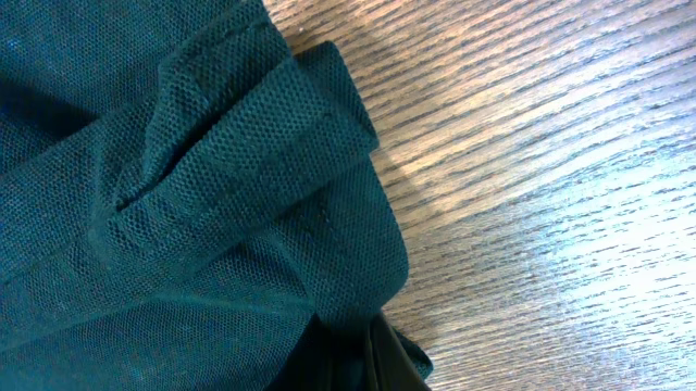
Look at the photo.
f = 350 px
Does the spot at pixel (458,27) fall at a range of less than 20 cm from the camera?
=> yes
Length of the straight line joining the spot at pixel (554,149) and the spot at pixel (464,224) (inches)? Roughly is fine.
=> 1
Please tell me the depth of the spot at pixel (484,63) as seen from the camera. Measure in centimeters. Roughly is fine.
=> 8
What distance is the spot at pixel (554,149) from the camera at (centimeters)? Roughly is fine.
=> 8
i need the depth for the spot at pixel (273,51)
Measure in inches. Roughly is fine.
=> 3
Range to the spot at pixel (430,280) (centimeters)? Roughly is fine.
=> 9
